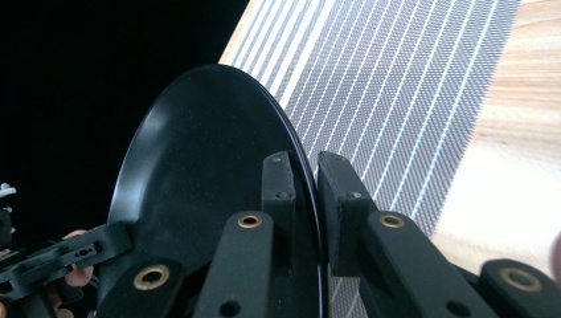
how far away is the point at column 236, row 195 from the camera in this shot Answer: Looks like 0.167 metres.
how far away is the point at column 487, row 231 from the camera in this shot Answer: Looks like 0.137 metres.
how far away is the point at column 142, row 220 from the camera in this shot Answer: Looks like 0.221 metres.
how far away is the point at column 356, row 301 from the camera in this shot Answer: Looks like 0.163 metres.
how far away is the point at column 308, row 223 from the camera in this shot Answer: Looks like 0.091 metres.
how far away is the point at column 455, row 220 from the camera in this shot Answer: Looks like 0.147 metres.
